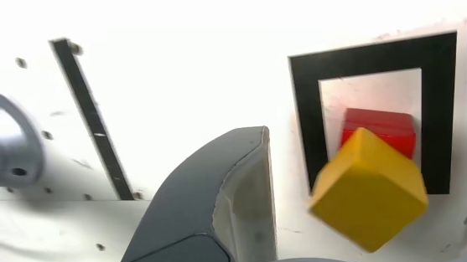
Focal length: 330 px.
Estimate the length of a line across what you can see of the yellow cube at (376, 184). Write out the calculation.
Physical size ≈ 5.3 cm
Opposite edges: (342, 233), (399, 153)
Size in the image = √((399 - 342)² + (233 - 153)²) = 98 px
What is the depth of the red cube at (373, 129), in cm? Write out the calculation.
Physical size ≈ 3.9 cm
Opposite edges: (343, 125), (415, 136)
Size in the image = √((415 - 343)² + (136 - 125)²) = 73 px
Distance from the camera = focal length × physical size / size in the image = 330 × 3.9 / 73 = 17.6 cm
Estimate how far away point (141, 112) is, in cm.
26.5
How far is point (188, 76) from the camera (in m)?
0.239
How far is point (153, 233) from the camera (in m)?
0.077
